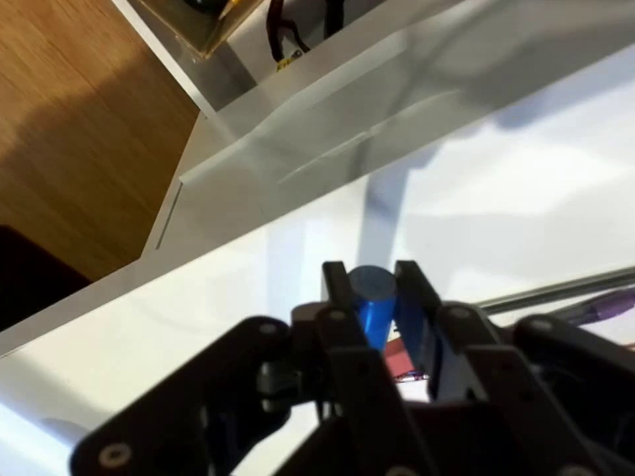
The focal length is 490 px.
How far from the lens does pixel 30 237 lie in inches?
47.90

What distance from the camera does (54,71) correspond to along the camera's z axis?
942mm

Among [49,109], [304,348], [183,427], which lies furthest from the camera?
[49,109]

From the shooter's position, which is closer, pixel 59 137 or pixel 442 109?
pixel 442 109

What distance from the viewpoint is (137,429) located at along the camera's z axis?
0.084m

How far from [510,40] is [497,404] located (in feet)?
0.747

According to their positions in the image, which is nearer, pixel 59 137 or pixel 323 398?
pixel 323 398

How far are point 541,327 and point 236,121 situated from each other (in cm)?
35.4

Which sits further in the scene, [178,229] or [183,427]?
[178,229]

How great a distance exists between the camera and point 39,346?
0.316 meters

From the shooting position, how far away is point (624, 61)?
199mm

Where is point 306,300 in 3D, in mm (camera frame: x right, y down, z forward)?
(-7, 37, 283)

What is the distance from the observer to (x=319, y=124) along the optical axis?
1.076ft

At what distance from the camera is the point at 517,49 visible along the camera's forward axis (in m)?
0.247

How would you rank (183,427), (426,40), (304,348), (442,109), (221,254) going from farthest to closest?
(426,40)
(221,254)
(442,109)
(304,348)
(183,427)

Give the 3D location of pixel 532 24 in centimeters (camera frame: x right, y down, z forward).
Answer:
(11.2, -11.2, 26.4)

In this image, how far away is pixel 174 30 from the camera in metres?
0.364

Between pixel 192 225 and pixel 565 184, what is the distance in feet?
0.742

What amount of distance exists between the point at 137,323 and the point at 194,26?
241 mm

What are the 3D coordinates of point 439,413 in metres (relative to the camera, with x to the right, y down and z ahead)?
(0.023, 0.034, 0.095)

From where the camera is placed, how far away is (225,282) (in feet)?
0.901

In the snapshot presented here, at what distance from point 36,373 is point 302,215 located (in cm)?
24.1

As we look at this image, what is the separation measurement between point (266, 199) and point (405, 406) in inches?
7.68
